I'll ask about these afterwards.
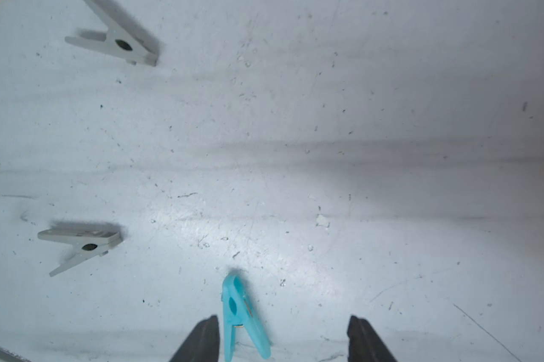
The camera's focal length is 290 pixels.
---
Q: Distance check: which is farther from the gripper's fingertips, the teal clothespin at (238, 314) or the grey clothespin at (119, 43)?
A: the grey clothespin
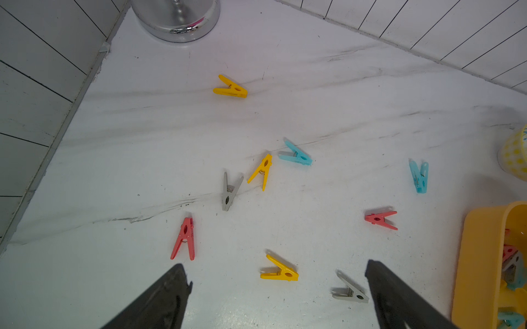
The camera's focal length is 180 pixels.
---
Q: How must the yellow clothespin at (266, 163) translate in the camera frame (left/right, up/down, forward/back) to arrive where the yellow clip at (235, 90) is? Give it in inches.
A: 2.1 inches left, 4.6 inches up, 0.4 inches forward
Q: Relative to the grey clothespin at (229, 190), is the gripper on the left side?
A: nope
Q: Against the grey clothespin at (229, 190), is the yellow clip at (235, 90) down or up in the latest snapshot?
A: up
